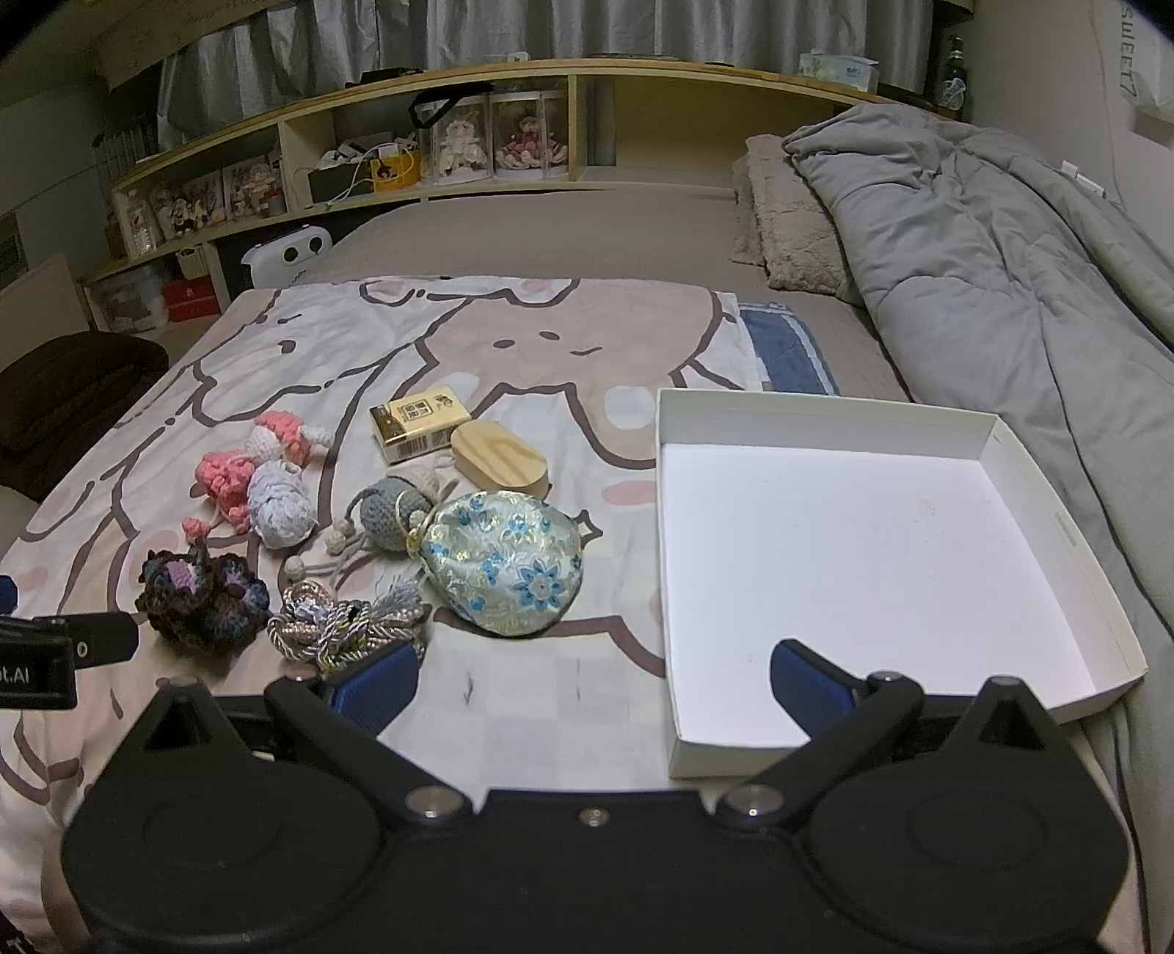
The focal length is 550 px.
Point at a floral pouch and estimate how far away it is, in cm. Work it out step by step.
Pixel: (499, 555)
Endpoints: (441, 505), (565, 608)
Size in pixels = √((565 − 441)² + (608 − 505)²) = 161 px
Physical size ≈ 9.5 cm
Depth = focal length × physical size ÷ size in pixels = 550 × 9.5 ÷ 161 = 32.5 cm
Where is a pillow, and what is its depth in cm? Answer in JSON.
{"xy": [800, 243], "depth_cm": 71.3}
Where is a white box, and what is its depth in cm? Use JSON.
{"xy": [907, 538], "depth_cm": 35.0}
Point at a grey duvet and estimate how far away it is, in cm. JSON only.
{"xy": [1012, 296], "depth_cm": 46.6}
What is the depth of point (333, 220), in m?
1.088
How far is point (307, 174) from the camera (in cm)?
103.9
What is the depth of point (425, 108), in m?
0.929
